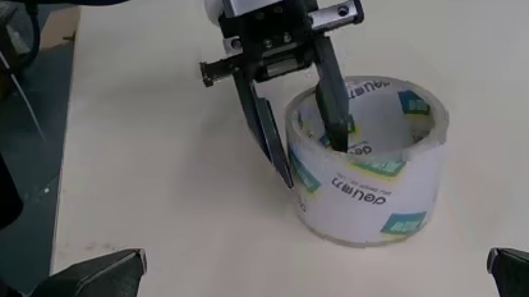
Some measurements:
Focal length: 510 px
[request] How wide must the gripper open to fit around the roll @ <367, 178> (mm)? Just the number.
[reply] 78
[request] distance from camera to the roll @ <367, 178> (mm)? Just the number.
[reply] 246
